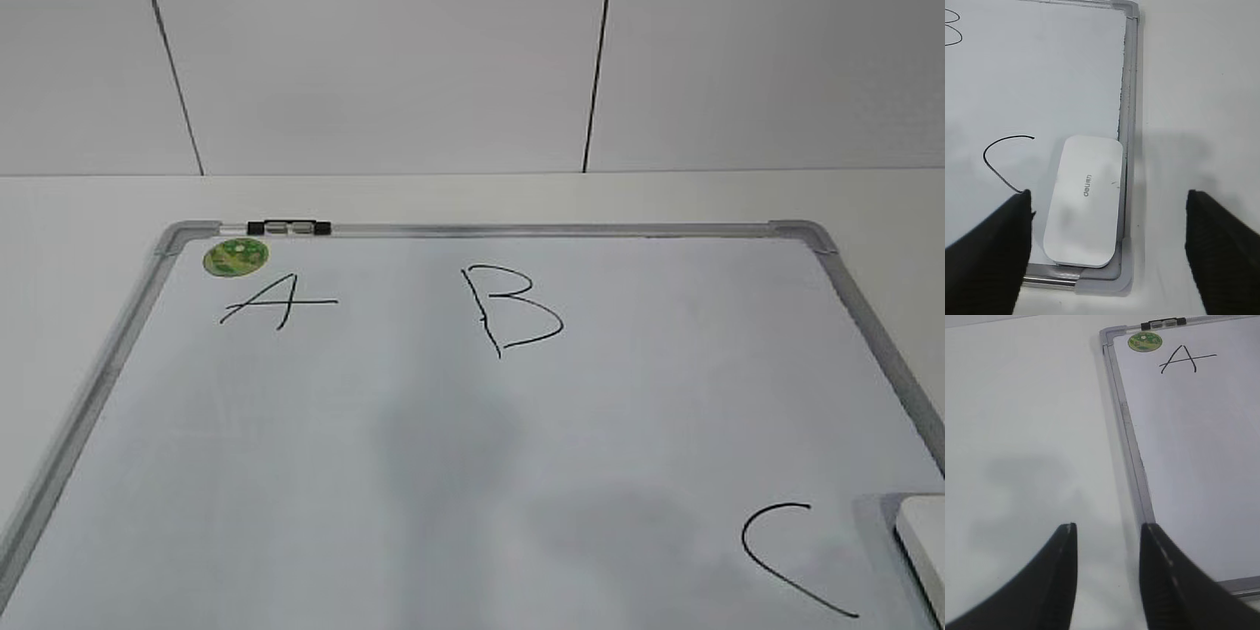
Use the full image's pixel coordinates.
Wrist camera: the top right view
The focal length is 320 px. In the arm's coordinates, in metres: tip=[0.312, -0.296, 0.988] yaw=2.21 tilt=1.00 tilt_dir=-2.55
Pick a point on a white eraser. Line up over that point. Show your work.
White eraser: pixel (1084, 199)
Going straight down, the gripper lands at: (1090, 290)
Error right in the picture: about -0.007 m
Error up in the picture: about 0.073 m
Picture right, in the arm's axes = (cos(yaw), sin(yaw)) = (cos(2.21), sin(2.21)) = (-0.597, 0.803)
Picture up, in the arm's axes = (-sin(yaw), cos(yaw)) = (-0.803, -0.597)
Move = error right * picture right + error up * picture up = -0.007 * (-0.597, 0.803) + 0.073 * (-0.803, -0.597) = (-0.054, -0.049) m
New position = tip + move = (0.312, -0.296) + (-0.054, -0.049) = (0.258, -0.345) m
Length of the move = sqrt((-0.054)^2 + (-0.049)^2) = 0.073 m
Already lined up (within 0.02 m)? 0.073 >= 0.02, so no
